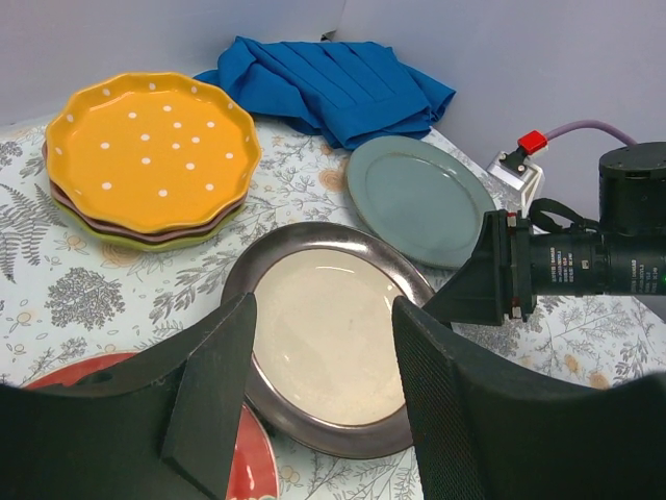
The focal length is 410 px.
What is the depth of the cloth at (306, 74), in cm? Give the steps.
True size ~ 30.3 cm
Edges: (233, 44), (429, 126)
Apparent size = sqrt((429 - 233)**2 + (126 - 44)**2) = 212 px
Depth = focal length * true size / apparent size = 410 * 30.3 / 212 = 58.6 cm
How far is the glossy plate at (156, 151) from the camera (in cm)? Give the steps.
True size ~ 19.0 cm
Edges: (51, 153), (260, 153)
Apparent size = 260 - 51 = 209 px
Depth = focal length * true size / apparent size = 410 * 19.0 / 209 = 37.3 cm
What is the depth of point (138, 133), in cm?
41.0
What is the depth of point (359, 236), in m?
0.431
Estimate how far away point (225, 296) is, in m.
0.343
